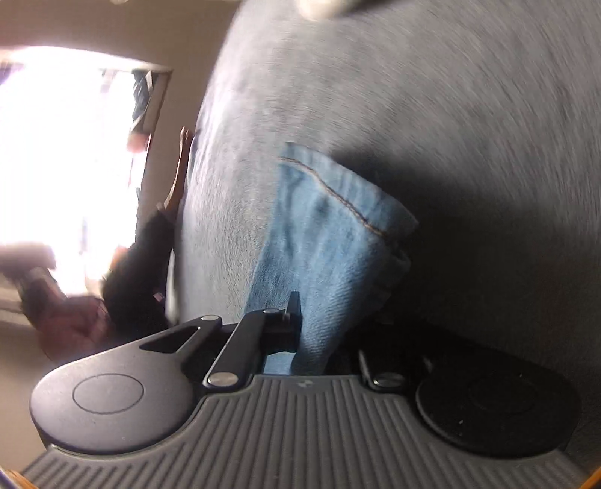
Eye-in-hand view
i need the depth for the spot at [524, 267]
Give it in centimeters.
About 7.3cm.
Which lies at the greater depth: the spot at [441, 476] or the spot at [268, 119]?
The spot at [268, 119].
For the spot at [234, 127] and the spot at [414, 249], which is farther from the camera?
The spot at [234, 127].
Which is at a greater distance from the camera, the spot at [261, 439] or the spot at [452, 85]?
The spot at [452, 85].
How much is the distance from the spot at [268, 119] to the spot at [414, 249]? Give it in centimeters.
About 24.1cm.
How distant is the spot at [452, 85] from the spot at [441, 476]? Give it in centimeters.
About 14.1cm.
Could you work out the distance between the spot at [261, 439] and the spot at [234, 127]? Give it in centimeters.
About 44.9cm.
